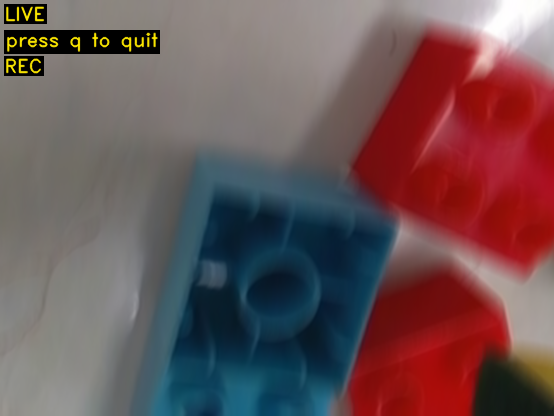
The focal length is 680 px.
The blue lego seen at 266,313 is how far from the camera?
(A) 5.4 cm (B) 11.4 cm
B
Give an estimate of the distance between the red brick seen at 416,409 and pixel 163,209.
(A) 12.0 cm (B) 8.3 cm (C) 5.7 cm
C
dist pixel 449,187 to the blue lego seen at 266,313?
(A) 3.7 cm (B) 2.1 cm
A
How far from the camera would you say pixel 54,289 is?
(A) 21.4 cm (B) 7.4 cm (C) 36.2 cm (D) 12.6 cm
D
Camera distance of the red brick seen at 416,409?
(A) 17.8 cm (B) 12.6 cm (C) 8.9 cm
B
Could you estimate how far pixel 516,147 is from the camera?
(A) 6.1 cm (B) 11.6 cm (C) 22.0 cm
B
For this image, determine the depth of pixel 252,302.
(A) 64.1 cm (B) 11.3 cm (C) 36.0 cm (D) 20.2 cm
B
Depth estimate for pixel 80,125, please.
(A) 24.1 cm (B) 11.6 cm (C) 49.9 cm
B
